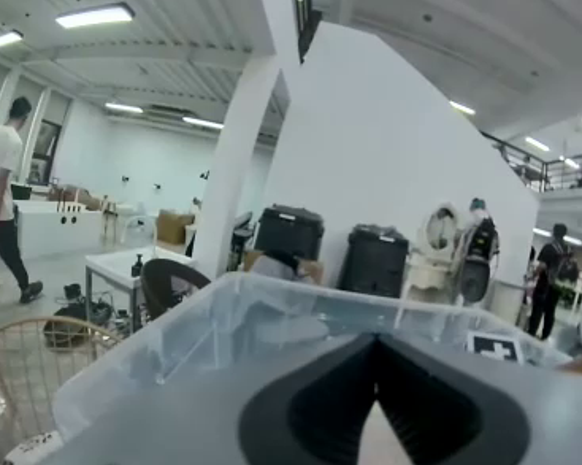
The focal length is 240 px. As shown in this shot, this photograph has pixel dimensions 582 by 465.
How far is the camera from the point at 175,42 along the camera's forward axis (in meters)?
2.434

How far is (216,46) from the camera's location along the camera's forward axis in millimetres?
2407

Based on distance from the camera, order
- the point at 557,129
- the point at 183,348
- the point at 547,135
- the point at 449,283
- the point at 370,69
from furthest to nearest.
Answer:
1. the point at 547,135
2. the point at 557,129
3. the point at 370,69
4. the point at 449,283
5. the point at 183,348

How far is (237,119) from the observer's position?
1.990m

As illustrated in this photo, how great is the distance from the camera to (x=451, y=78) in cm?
513.8

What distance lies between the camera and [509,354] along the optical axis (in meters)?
0.330

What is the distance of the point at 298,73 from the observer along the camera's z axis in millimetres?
2743

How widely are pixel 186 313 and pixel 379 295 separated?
2072 millimetres

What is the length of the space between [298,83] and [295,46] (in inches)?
22.08

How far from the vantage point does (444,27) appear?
3.730 m

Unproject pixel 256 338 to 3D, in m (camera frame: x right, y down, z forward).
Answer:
(-0.083, 0.228, 0.519)

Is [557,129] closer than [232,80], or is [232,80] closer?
[232,80]

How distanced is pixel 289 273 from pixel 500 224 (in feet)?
10.454

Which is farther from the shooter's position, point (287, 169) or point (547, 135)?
point (547, 135)

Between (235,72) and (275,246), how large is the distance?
2.486 m

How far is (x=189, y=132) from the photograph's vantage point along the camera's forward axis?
515.8 centimetres

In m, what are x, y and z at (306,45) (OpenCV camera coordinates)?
(0.058, -2.661, 2.916)

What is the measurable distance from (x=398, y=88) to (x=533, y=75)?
5.291m

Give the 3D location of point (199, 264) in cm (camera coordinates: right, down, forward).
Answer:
(-78.2, 26.7, 209.2)

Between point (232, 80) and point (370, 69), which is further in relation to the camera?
point (232, 80)

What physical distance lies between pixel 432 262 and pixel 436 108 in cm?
213.8

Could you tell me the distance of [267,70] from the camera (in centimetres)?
194.2

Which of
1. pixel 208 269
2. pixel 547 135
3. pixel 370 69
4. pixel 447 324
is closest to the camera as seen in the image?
pixel 447 324
